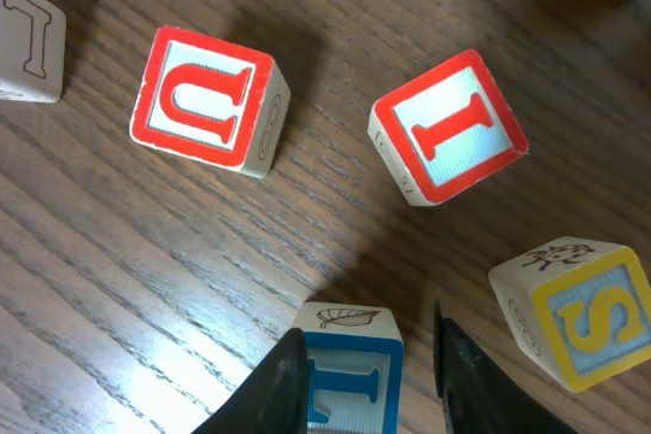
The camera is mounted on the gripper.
Where does the white cube at (21, 24) sit laterally compared with the fingertips? Don't use digits.
Nine centimetres to the left
Is the gripper lined up with the red-lettered cube at (444, 130) to within 2 centimetres?
Nope
How much further along its pointing direction must the tool tip go to reach the level of the white cube at (21, 24)? Don't use digits.
Five centimetres
